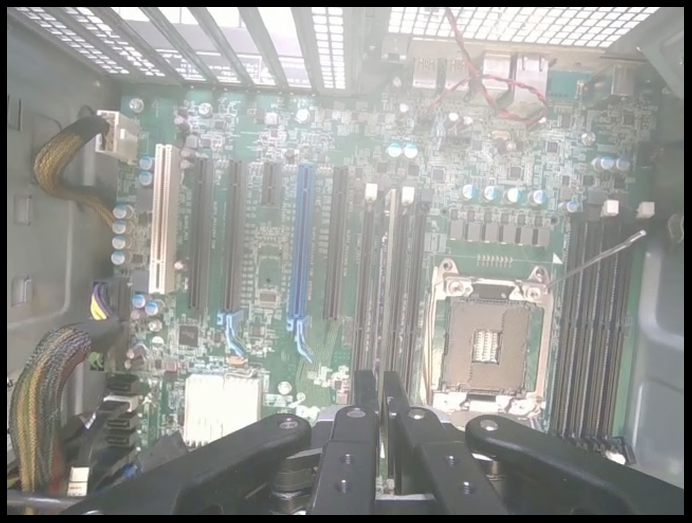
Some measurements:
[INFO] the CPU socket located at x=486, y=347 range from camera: 25 cm.
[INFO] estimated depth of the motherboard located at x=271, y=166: 24 cm.
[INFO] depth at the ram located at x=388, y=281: 25 cm.
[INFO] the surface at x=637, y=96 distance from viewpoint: 25 cm.
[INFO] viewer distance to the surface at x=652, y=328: 24 cm.
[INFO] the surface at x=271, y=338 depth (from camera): 26 cm.
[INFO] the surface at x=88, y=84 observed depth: 23 cm.
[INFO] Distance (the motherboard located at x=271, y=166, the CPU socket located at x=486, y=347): 17 cm.
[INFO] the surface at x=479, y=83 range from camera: 22 cm.
